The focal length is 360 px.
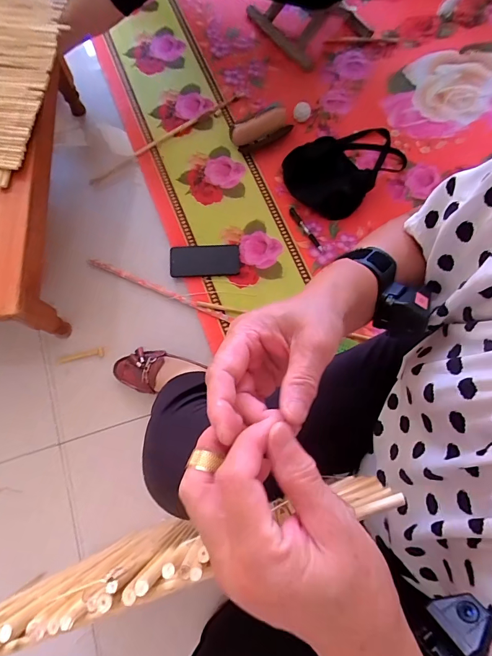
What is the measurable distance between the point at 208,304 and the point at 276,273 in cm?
17.4

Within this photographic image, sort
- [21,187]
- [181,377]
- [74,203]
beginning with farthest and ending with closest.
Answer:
[74,203] → [21,187] → [181,377]

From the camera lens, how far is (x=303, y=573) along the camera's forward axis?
154mm

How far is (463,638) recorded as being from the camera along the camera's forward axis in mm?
199

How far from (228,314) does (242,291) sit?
62 millimetres

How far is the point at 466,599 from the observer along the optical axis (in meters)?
0.22

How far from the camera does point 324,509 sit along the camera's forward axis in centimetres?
17.1

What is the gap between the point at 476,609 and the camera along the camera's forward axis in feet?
0.69

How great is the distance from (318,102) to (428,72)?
323 mm

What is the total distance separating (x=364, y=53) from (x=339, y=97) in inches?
5.36

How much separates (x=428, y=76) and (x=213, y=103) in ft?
1.93

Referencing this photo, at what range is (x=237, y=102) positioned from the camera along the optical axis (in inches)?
35.20

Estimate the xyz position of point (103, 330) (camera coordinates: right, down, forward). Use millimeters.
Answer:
(-320, 5, 807)

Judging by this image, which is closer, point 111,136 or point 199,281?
point 199,281

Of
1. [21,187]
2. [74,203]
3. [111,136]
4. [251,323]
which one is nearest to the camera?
[251,323]

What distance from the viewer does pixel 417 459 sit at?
12.34 inches

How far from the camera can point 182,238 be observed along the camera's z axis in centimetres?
86.0

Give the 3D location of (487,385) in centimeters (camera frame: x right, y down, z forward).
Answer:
(16.1, 3.8, 23.9)

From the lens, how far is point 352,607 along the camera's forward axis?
154mm

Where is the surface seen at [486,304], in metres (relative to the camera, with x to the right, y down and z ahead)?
(0.183, -0.018, 0.272)

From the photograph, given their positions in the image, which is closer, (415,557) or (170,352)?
(415,557)

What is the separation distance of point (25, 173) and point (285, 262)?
546 mm

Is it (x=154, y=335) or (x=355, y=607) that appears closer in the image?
(x=355, y=607)
